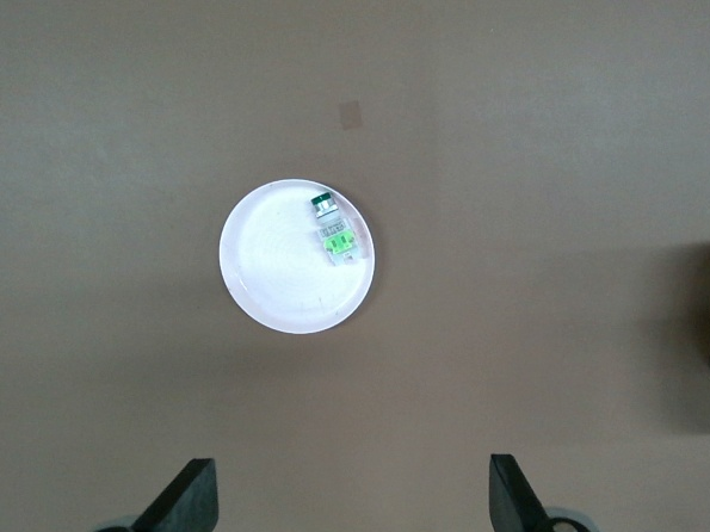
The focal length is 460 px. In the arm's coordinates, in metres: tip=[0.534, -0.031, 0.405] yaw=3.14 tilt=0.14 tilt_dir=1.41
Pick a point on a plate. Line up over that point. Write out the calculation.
Plate: pixel (282, 277)
Where the gripper would land: (384, 268)
Error right in the image: about -0.124 m
Error up in the image: about -0.008 m
Image right, in the arm's axes = (cos(yaw), sin(yaw)) = (cos(3.14), sin(3.14)) = (-1.000, 0.002)
Image up, in the arm's axes = (-sin(yaw), cos(yaw)) = (-0.002, -1.000)
Move = error right * image right + error up * image up = -0.124 * (-1.000, 0.002) + (-0.008) * (-0.002, -1.000) = (0.124, 0.008) m
Target = tip + move = (0.534, -0.031) + (0.124, 0.008) = (0.658, -0.023) m
Distance to move = sqrt(0.124^2 + 0.008^2) = 0.124 m
Lined up before the move (within 0.02 m)? 0.124 >= 0.02, so no
